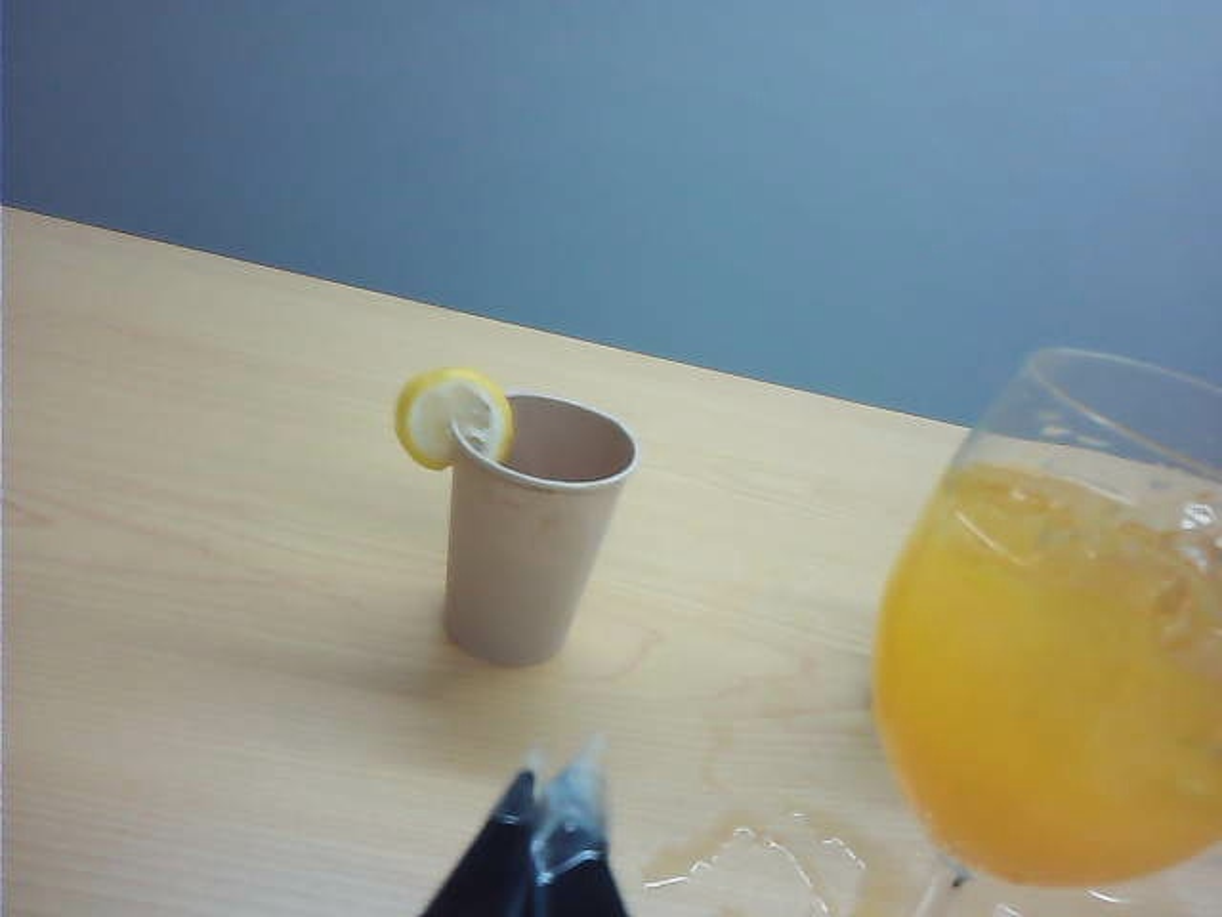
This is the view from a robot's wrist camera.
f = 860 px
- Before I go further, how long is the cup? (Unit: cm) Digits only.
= 11.0
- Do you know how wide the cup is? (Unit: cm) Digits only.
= 5.9
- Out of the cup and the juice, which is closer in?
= juice
